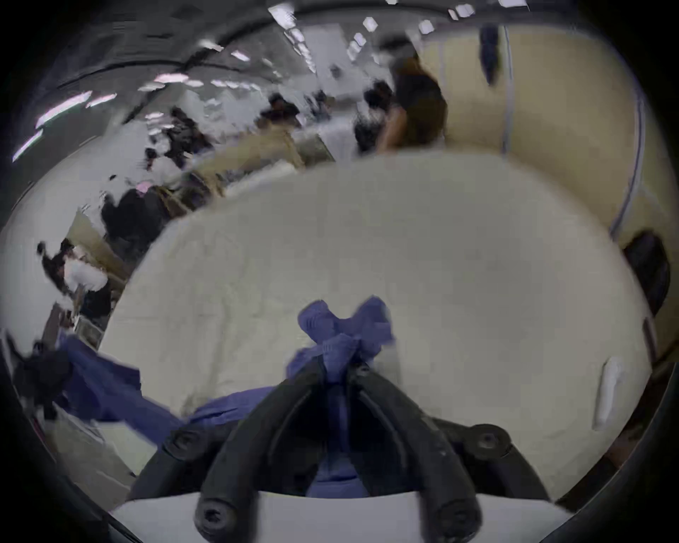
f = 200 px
- the point at (277, 302) observed depth: 0.396 m
- relative depth the point at (179, 234) wrt the point at (455, 258): 0.438 m
- the point at (222, 328) depth: 0.374 m
- estimated depth of the point at (167, 271): 0.598 m
